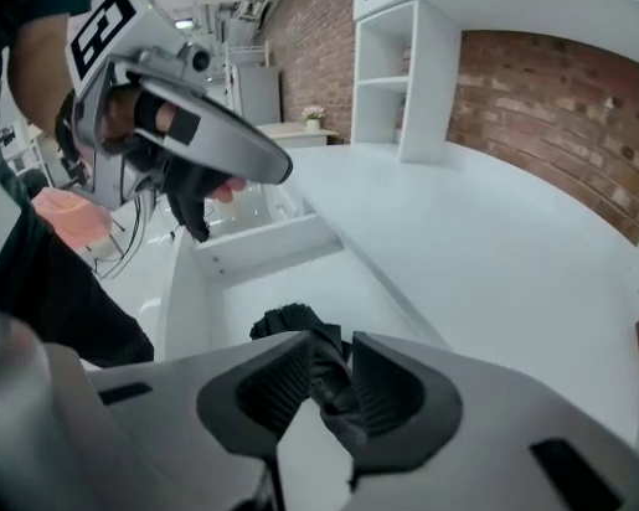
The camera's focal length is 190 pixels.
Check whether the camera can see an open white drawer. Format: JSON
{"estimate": true}
